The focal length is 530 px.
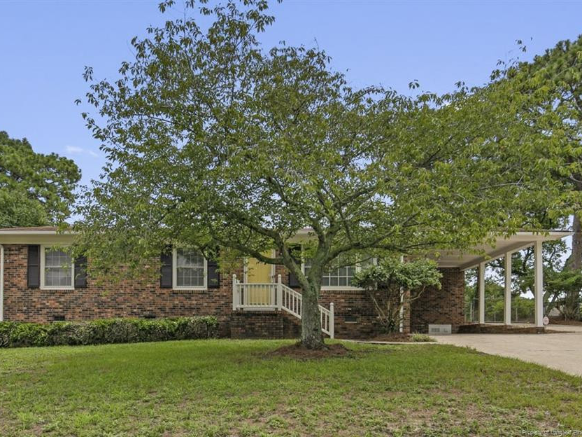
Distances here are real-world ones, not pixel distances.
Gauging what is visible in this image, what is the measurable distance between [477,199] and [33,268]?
39.7 feet

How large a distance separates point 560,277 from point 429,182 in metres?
16.9

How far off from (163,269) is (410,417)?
1051 centimetres

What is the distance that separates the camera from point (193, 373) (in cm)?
722

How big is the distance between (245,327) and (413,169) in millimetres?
7658

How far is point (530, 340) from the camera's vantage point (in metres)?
12.5

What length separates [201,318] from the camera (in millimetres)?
13143

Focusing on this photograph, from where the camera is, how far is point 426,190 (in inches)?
262

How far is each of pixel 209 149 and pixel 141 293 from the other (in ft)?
25.8

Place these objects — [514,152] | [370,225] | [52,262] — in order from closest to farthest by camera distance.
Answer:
1. [514,152]
2. [370,225]
3. [52,262]

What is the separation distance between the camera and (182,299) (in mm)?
14383

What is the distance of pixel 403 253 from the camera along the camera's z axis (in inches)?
371

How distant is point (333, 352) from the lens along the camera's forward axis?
8815mm

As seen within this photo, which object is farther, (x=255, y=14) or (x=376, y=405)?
(x=255, y=14)

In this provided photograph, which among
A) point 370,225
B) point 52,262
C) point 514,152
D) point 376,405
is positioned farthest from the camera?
point 52,262

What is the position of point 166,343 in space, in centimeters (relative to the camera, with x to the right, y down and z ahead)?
(-277, 278, 1169)

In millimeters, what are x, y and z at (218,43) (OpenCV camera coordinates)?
(-1049, -2537, 7608)

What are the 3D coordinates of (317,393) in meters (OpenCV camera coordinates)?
(0.30, 1.98, 5.97)

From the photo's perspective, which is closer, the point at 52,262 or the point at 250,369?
the point at 250,369

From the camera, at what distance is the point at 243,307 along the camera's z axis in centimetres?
1339

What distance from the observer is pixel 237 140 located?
7.42m

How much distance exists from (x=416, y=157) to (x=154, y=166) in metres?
3.77

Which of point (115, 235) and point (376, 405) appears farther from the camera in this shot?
point (115, 235)
